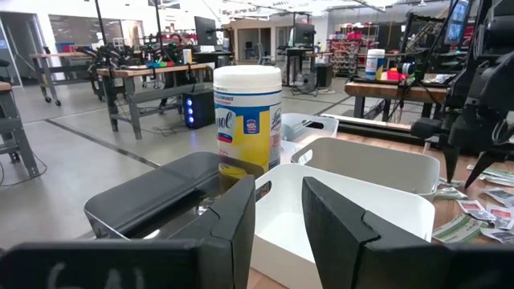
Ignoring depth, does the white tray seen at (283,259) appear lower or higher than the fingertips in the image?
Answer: lower
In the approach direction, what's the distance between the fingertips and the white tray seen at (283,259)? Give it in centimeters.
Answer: about 11.2 centimeters
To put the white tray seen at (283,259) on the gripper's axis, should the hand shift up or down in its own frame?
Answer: down
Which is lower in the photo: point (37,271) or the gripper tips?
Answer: point (37,271)
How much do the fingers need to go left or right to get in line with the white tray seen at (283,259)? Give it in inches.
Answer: right 0.6 inches
